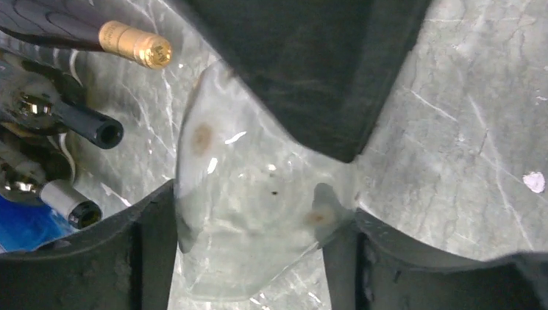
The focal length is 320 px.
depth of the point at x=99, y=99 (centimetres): 36.0
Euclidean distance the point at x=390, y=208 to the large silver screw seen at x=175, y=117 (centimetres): Not in this picture
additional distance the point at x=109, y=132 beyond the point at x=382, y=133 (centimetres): 8.5
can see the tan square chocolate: 0
